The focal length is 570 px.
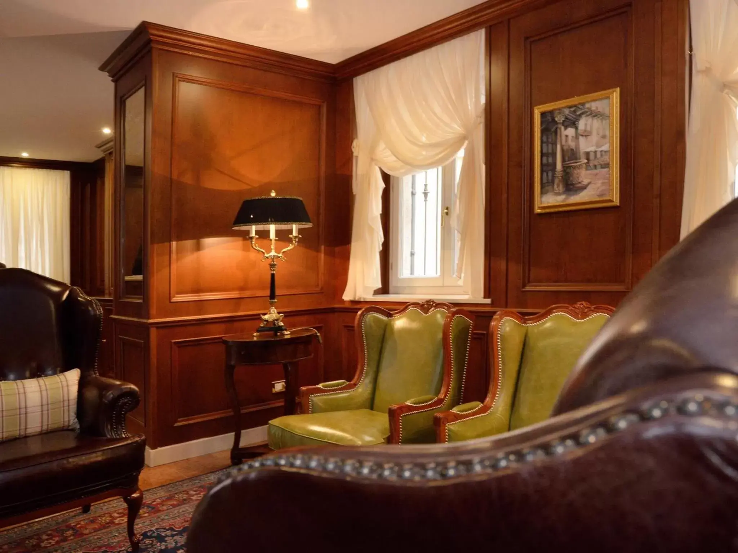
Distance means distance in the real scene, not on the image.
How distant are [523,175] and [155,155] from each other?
7.07 feet

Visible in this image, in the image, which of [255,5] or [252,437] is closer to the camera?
[255,5]

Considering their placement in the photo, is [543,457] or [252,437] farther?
[252,437]

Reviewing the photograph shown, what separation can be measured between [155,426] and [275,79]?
239 cm

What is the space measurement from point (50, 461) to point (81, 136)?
5.11 metres

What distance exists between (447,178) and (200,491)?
235 centimetres

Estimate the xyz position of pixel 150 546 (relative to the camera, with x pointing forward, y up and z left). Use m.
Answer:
(2.35, -1.11, 0.90)

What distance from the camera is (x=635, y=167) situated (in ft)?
8.69

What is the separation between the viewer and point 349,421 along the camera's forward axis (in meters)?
2.56

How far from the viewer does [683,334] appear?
0.36 metres

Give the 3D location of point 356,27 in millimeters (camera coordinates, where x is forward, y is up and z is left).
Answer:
(3477, 1515, 74)

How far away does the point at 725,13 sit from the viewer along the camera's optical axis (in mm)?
2350

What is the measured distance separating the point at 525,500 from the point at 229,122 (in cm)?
370

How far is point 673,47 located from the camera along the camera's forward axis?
8.27ft

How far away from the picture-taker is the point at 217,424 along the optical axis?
12.0 feet

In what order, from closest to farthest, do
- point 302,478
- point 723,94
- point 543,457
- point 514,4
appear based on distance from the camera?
point 543,457, point 302,478, point 723,94, point 514,4

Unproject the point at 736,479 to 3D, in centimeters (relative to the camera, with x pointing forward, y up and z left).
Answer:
(30, -11, -19)

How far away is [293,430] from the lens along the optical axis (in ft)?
8.26

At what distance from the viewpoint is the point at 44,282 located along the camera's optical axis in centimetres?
273

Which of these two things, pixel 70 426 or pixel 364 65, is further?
pixel 364 65

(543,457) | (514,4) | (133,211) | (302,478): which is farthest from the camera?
(133,211)

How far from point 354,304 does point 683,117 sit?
91.3 inches

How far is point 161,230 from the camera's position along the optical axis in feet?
11.4
